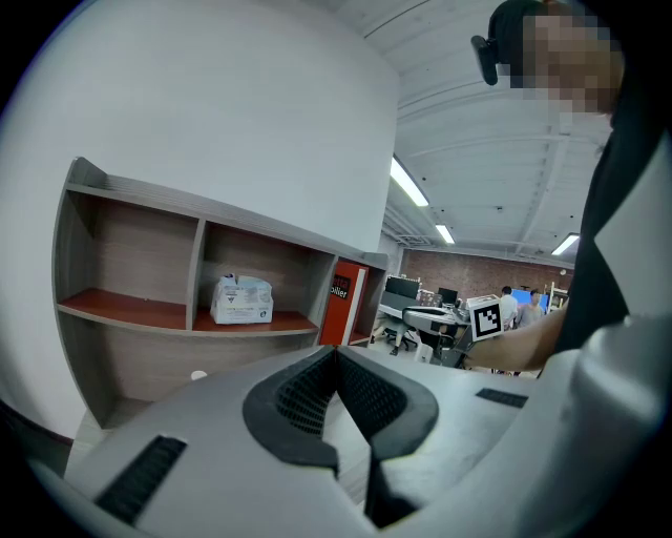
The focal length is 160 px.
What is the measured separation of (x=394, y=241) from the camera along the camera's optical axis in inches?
197.73

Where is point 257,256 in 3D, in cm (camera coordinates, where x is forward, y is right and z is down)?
(41.6, -21.9, -3.3)

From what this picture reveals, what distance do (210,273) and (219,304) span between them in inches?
4.34

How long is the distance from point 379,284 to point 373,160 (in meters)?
0.580

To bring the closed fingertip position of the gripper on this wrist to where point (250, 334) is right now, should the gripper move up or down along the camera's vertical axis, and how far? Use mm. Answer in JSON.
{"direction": "down", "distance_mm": 90}

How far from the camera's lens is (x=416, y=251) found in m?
5.363

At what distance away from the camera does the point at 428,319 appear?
267mm

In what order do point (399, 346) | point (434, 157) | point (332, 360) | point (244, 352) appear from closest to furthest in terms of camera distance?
point (332, 360), point (244, 352), point (434, 157), point (399, 346)

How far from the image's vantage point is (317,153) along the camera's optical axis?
0.474 metres

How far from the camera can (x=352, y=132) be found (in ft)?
1.813

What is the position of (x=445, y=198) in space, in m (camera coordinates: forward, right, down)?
(2.502, 2.059, -1.332)

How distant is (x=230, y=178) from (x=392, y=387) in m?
0.493

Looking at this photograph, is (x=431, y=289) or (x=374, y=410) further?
(x=431, y=289)

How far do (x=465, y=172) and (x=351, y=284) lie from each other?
8.686 feet

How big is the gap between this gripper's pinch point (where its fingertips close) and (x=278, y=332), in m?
0.302

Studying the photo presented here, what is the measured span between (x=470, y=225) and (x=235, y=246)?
4.556 m

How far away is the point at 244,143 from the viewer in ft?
1.076

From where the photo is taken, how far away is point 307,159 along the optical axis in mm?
454

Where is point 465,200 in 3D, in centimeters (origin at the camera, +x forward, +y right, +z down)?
(230.5, 237.0, -125.8)

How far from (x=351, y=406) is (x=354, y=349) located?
0.039 meters

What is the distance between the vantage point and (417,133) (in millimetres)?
1413

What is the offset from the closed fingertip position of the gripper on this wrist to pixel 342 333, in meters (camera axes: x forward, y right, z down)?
(0.285, 0.009, 0.116)

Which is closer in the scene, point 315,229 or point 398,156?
point 315,229

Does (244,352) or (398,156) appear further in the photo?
(398,156)

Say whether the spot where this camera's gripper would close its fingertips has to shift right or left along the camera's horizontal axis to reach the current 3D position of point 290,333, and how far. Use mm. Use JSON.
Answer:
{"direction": "left", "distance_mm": 123}

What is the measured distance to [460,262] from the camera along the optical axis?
4.276 meters

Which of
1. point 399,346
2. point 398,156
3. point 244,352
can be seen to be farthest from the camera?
point 399,346
